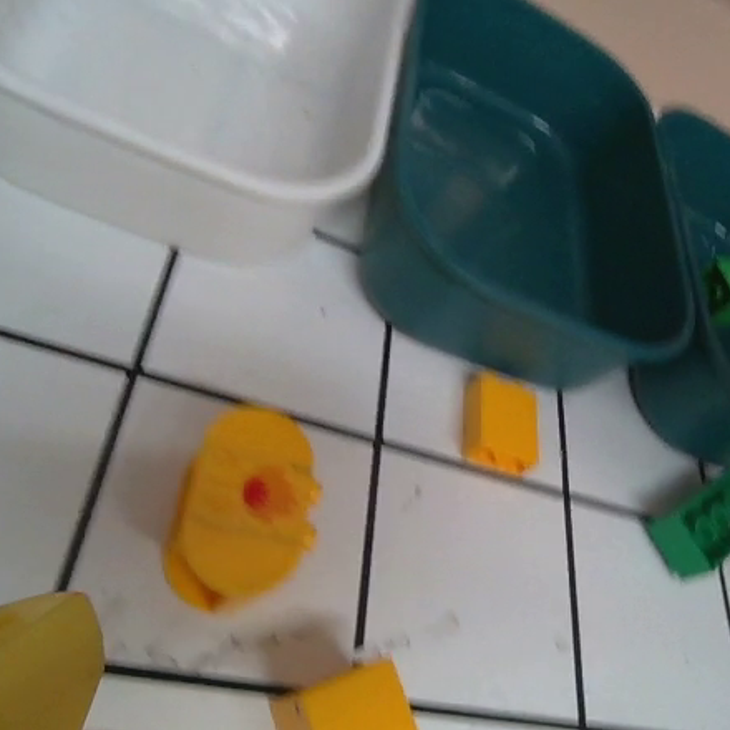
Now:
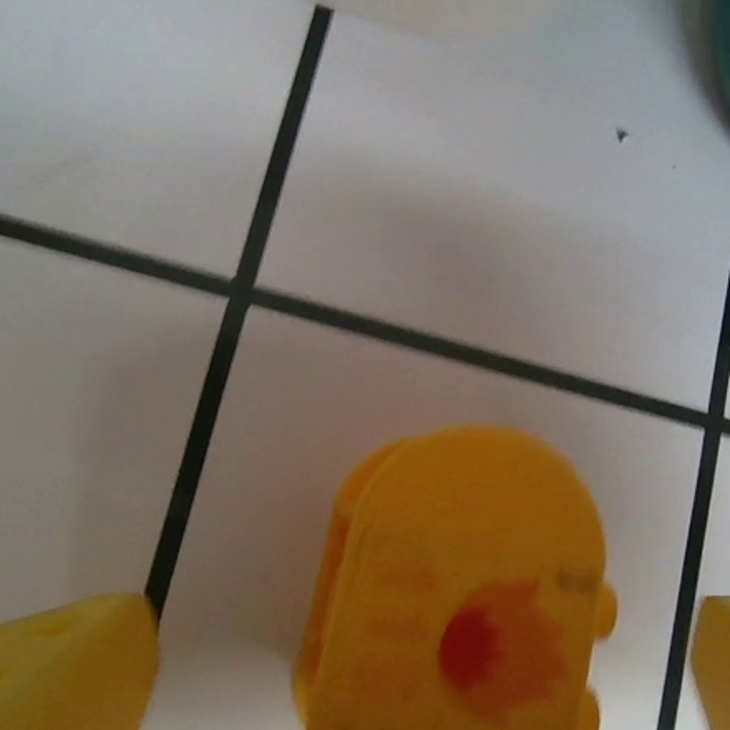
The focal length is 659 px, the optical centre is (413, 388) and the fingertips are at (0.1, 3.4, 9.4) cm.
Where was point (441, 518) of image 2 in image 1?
[240, 440]
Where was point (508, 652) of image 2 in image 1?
[271, 494]
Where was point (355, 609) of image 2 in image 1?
[204, 473]
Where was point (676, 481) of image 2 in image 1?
[360, 468]
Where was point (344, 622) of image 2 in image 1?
[200, 478]
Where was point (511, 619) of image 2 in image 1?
[272, 481]
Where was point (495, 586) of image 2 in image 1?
[265, 467]
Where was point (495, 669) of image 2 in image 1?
[266, 501]
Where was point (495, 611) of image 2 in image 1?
[265, 477]
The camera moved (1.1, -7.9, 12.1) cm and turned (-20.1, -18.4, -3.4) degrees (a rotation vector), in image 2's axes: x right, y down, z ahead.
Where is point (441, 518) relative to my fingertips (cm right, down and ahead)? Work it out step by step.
In image 1: (240, 440)
Lens distortion: small
Corrected for the turn = (240, 440) rotated by (20.1, 18.4, 3.4) degrees = (460, 200)
Disparity in y = 200 - 518 = -318 px
Pixels from centre = 200 - 388 = -188 px
Depth = (focal length * move down - pixels from centre * move ahead) / disparity = (659 * (-7.9) - (-188) * 12.1) / (-318) = (-5206.1 - (-2274.8)) / (-318) = -2931.3 / (-318) = 9.2 cm
Right of the camera = (x - centre x) * depth / focal length = (441 - 413) * 9.2 / 659 = 0.4 cm
Down from the camera = (y - centre y) * depth / focal length = (518 - 388) * 9.2 / 659 = 1.8 cm
Offset = (right, down, depth) - fingertips = (0.4, 1.8, 9.2) - (0.1, 3.4, 9.4) = (0.3, -1.6, -0.2) cm
Between the fingers? maybe
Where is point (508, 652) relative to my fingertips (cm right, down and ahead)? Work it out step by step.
In image 1: (271, 494)
Lens distortion: small
Corrected for the turn = (271, 494) rotated by (20.1, 18.4, 3.4) degrees = (488, 256)
Disparity in y = 256 - 652 = -396 px
Pixels from centre = 256 - 388 = -132 px
Depth = (focal length * move down - pixels from centre * move ahead) / disparity = (659 * (-7.9) - (-132) * 12.1) / (-396) = (-5206.1 - (-1597.2)) / (-396) = -3608.9 / (-396) = 9.1 cm
Right of the camera = (x - centre x) * depth / focal length = (508 - 413) * 9.1 / 659 = 1.3 cm
Down from the camera = (y - centre y) * depth / focal length = (652 - 388) * 9.1 / 659 = 3.6 cm
Offset = (right, down, depth) - fingertips = (1.3, 3.6, 9.1) - (0.1, 3.4, 9.4) = (1.2, 0.2, -0.3) cm
Between the fingers? yes
